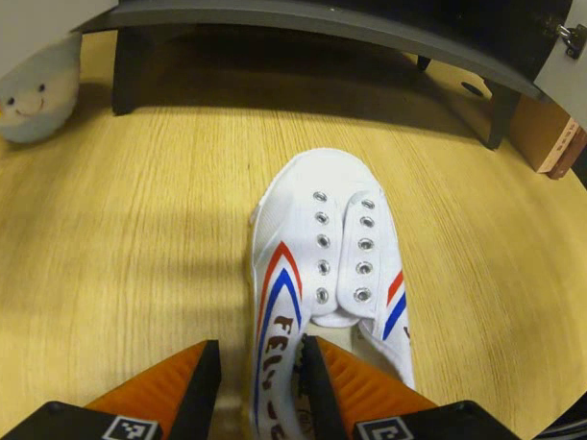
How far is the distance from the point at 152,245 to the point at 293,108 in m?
0.205

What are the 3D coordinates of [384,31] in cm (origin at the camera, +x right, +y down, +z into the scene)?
(7.5, -16.3, 18.8)

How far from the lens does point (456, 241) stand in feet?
0.770

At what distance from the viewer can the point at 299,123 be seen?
27.7cm

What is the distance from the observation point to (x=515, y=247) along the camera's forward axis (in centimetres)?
24.9

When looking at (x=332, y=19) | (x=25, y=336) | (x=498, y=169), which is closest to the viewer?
(x=25, y=336)

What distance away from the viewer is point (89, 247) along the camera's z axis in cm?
16.6

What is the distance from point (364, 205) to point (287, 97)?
0.615 feet

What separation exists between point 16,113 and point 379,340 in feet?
1.032

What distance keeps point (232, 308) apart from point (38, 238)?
14.5 centimetres

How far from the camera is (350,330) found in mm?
159

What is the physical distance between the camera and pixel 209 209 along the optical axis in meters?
0.203

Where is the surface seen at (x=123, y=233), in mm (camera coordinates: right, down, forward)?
(-110, 11, 178)

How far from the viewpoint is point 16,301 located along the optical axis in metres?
0.130

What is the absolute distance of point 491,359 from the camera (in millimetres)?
178

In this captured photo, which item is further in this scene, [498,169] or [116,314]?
[498,169]

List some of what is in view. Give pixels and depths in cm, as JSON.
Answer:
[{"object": "floor", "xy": [201, 230], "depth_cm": 19.3}]

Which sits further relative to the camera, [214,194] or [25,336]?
[214,194]
